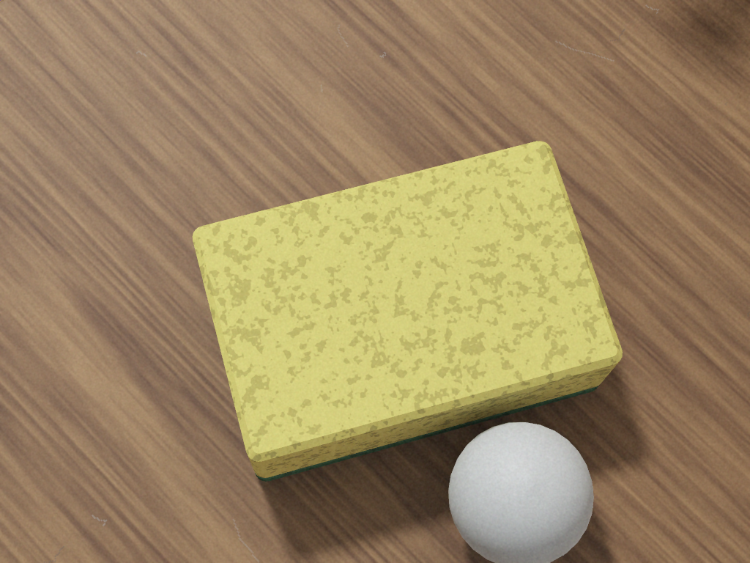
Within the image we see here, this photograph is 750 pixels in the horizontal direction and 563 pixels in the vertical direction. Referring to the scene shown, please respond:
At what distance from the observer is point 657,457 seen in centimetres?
40.1

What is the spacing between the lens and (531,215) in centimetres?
38.3

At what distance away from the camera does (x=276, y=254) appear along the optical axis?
37.7cm

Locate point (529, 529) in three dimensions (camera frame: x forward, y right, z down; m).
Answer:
(0.354, 0.044, 0.070)

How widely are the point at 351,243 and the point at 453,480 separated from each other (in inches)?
3.02

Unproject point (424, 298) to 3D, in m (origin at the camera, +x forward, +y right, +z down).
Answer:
(0.374, 0.015, 0.005)

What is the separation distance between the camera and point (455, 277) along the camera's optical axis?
14.82 inches

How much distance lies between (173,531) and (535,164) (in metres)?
0.159

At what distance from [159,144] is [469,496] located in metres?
0.163

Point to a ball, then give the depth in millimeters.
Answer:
[521,494], 354 millimeters

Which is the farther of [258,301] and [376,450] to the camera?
[376,450]

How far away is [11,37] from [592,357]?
0.756 ft

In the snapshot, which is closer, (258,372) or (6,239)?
(258,372)

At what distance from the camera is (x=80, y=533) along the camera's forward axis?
0.389 m

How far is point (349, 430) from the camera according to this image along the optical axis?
362 mm

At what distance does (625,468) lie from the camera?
15.72 inches

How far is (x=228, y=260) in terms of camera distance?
1.235 ft

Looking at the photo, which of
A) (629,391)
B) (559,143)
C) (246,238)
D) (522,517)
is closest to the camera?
(522,517)
